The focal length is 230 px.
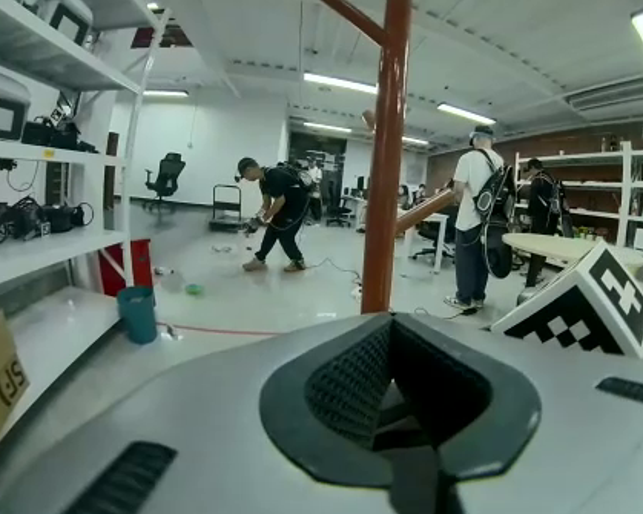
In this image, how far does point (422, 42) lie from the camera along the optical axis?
1706 millimetres

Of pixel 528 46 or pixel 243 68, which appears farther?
pixel 243 68

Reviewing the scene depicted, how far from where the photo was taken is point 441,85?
253.0cm

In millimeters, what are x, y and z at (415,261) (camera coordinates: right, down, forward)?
(1255, 96, 2999)

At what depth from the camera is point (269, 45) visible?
7.763 ft

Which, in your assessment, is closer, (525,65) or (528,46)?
(528,46)

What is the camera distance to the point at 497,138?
3.348 m

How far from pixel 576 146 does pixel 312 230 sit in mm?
4955

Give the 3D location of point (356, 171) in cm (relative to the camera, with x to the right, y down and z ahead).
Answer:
(71.7, -184.9, 472.6)

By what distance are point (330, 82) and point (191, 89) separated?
10.038 feet

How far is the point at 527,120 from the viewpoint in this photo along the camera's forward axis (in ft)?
8.445

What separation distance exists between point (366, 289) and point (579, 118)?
4.583 m

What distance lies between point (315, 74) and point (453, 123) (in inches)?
113.66

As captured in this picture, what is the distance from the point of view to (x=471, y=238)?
1.593 meters

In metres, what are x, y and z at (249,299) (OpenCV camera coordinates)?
(-0.587, 0.354, 1.965)

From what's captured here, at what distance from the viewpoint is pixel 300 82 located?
3116 millimetres

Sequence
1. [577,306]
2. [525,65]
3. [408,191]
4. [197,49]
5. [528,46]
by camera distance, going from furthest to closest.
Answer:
[408,191]
[197,49]
[525,65]
[528,46]
[577,306]

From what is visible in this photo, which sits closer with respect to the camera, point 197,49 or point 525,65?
point 525,65

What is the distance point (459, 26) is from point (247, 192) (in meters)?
4.407

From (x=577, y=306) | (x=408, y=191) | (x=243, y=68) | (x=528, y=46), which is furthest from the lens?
(x=408, y=191)

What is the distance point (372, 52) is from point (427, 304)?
304.2cm

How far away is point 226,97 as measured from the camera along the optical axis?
3.781 metres

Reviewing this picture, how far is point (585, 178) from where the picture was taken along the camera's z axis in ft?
5.941
